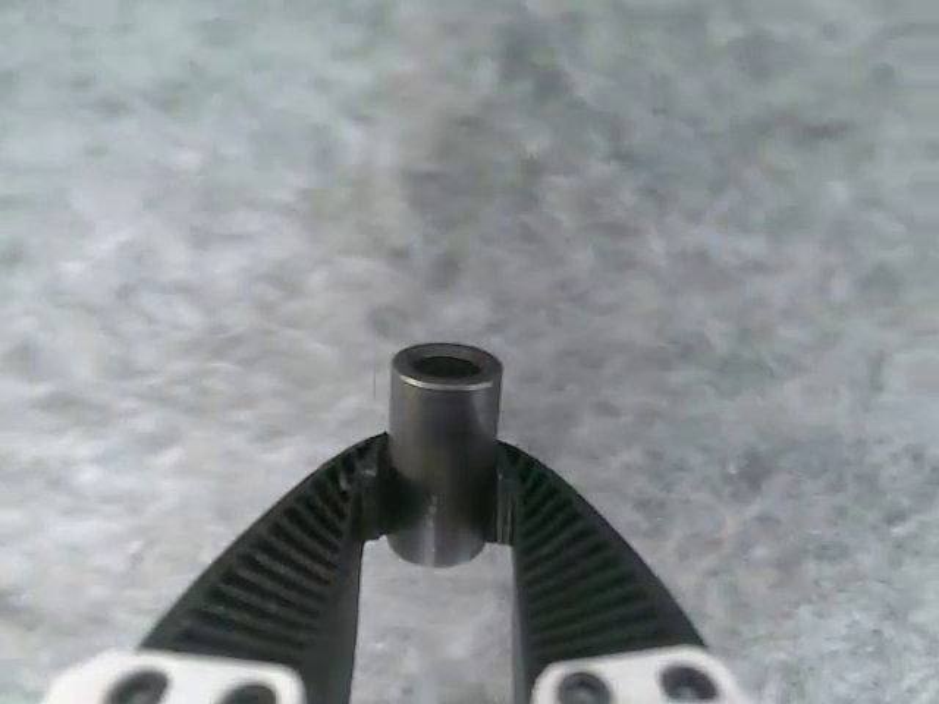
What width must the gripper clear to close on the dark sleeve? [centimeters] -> 1.8
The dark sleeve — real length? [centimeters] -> 3.9
